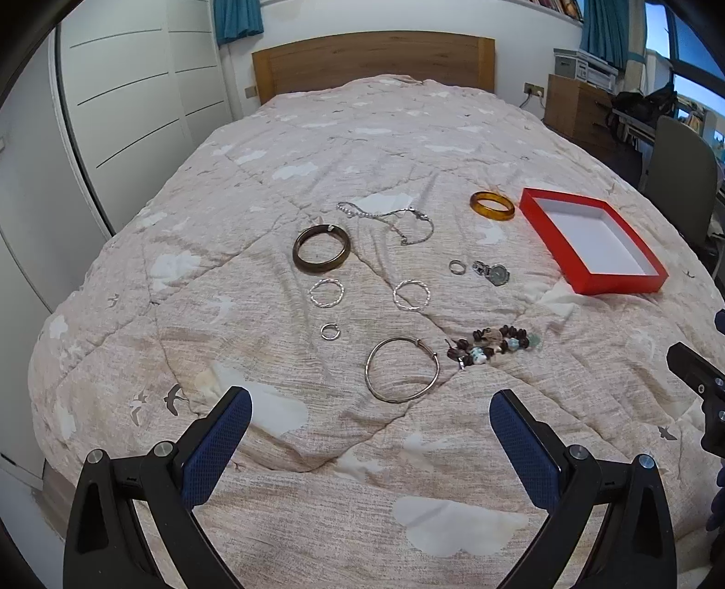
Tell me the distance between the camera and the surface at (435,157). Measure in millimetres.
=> 570
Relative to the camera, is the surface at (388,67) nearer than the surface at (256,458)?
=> no
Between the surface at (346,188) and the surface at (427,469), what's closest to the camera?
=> surface at (427,469)
